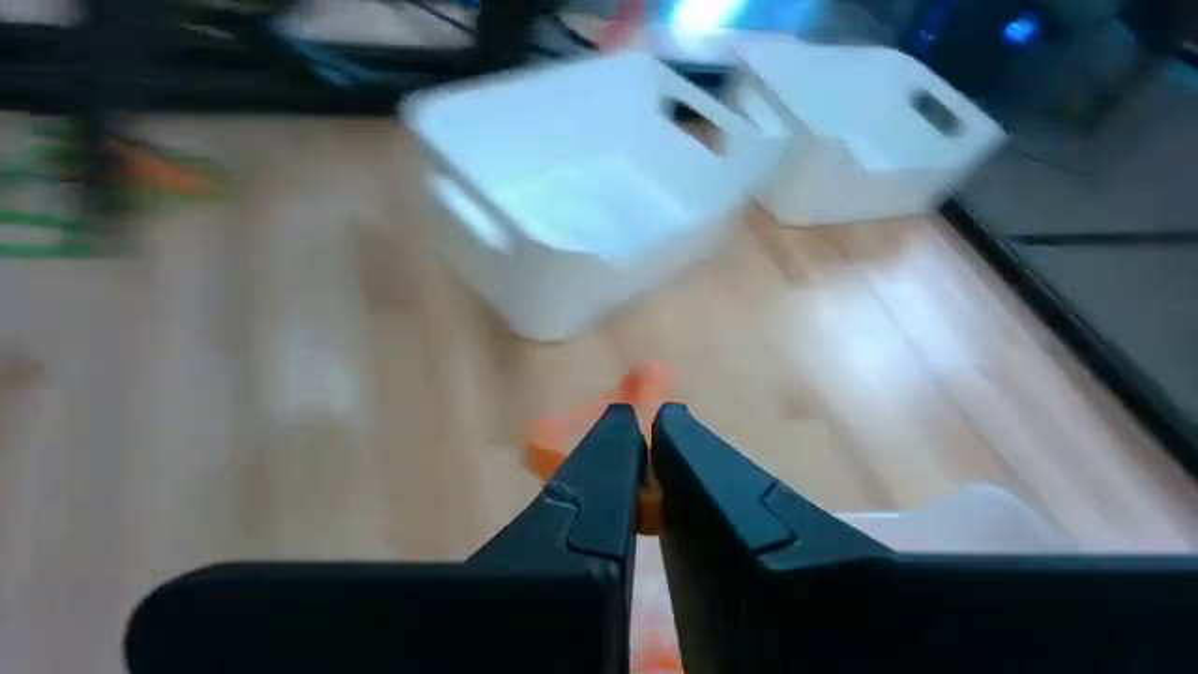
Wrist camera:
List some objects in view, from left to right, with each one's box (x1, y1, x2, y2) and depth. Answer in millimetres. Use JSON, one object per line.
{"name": "white plastic object", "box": [402, 52, 781, 341], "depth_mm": 436}
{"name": "white plastic basket", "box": [631, 483, 1076, 672], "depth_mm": 254}
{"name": "white plastic object", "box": [728, 37, 1005, 227], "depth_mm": 587}
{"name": "white plastic object", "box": [839, 485, 1074, 554], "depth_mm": 254}

